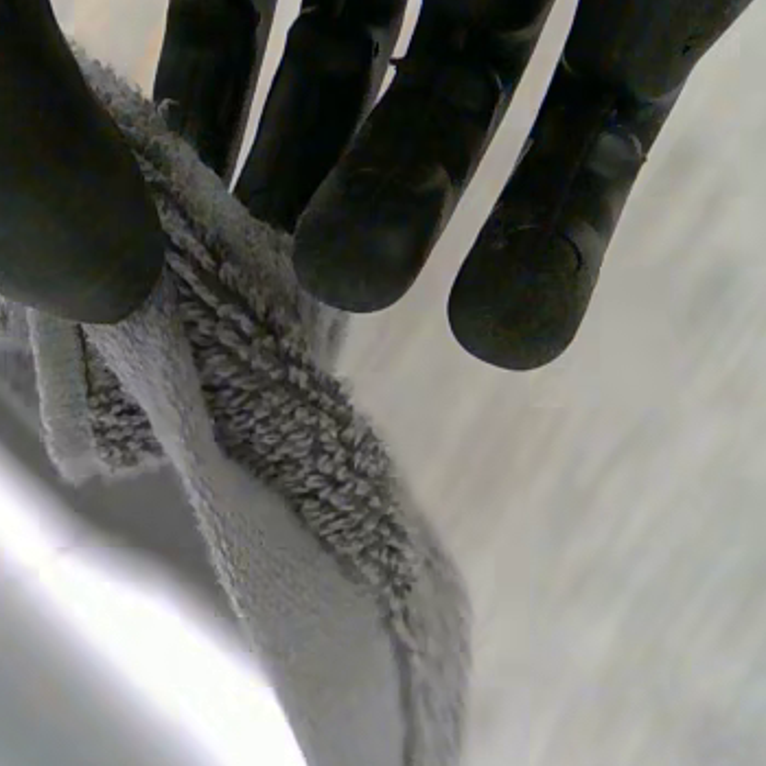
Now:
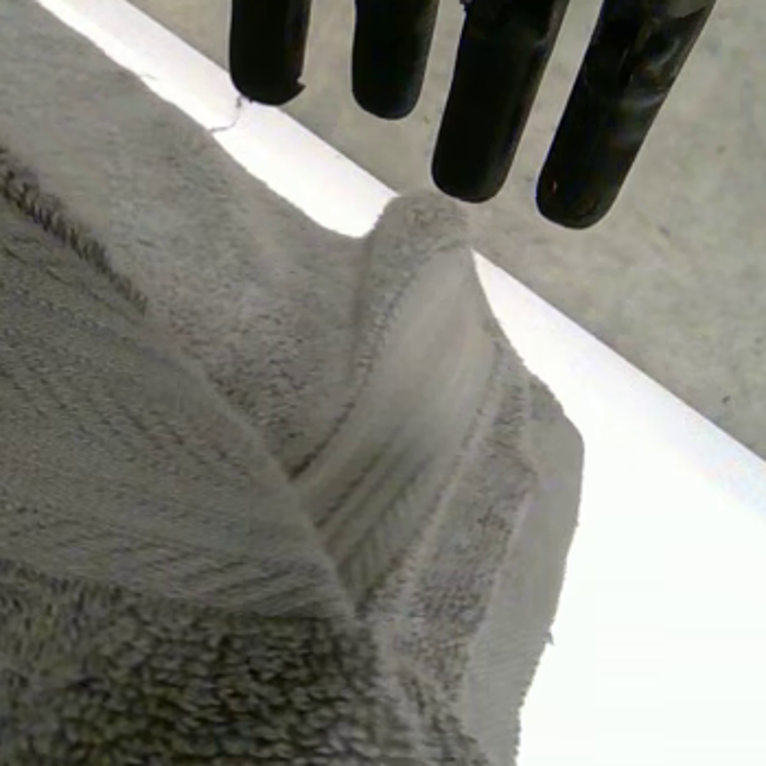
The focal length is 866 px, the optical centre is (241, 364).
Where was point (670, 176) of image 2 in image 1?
[593, 730]
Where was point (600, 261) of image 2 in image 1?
out of view
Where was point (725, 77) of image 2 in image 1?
[629, 628]
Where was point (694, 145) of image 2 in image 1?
[612, 698]
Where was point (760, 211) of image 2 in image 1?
out of view
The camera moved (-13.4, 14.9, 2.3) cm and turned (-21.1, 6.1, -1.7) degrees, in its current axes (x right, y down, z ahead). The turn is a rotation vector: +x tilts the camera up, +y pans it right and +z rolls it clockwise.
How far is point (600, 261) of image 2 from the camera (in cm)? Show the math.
Same point in image 1: out of view, so can't triangulate
Depth by eye ≈ 60.7 cm
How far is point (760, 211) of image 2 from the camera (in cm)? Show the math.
Same point in image 1: out of view, so can't triangulate
Depth by eye ≈ 55.9 cm
